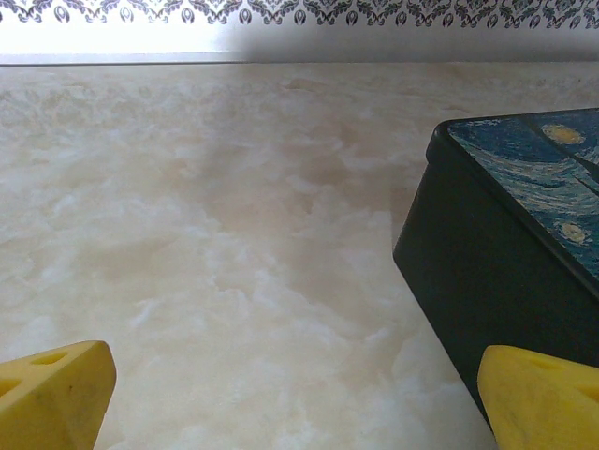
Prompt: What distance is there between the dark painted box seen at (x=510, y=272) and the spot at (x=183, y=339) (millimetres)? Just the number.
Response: 143

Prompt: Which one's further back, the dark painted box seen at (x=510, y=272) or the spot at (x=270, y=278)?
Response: spot at (x=270, y=278)

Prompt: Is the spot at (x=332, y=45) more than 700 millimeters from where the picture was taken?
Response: No

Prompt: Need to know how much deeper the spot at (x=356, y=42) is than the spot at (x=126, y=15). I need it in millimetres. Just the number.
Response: 62

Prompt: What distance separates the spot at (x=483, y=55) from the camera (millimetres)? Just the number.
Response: 471

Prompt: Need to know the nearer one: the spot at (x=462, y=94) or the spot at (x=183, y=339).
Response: spot at (x=183, y=339)

